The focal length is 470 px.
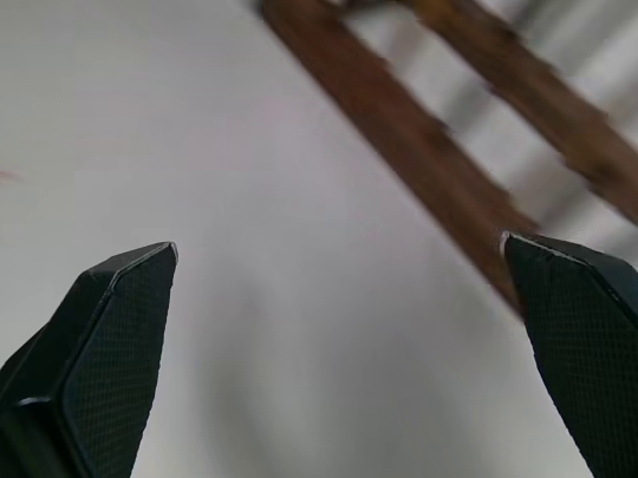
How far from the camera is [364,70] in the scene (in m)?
0.219

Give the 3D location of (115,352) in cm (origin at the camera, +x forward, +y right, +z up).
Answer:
(7.0, -3.1, -1.7)

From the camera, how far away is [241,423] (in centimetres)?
14.0

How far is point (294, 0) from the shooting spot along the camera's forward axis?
0.224m

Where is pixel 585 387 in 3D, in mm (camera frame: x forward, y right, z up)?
(78, 43, -24)

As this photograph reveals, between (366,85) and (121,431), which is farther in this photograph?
(366,85)

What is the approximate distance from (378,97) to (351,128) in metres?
0.019

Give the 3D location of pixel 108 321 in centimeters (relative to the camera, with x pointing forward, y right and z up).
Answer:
(6.7, -3.1, -1.2)

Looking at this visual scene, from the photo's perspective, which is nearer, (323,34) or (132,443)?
(132,443)

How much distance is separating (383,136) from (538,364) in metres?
0.143

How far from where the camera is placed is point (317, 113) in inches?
8.64

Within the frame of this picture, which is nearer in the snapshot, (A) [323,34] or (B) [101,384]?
(B) [101,384]

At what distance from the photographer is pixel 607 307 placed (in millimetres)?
72

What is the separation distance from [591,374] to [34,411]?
8.0 centimetres

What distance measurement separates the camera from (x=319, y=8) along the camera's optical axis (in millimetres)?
226

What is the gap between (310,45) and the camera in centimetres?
22.7

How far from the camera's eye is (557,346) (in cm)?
8.6

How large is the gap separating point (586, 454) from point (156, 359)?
76 millimetres

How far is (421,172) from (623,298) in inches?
5.73

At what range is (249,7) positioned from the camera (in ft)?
0.789

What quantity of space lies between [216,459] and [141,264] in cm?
7.7
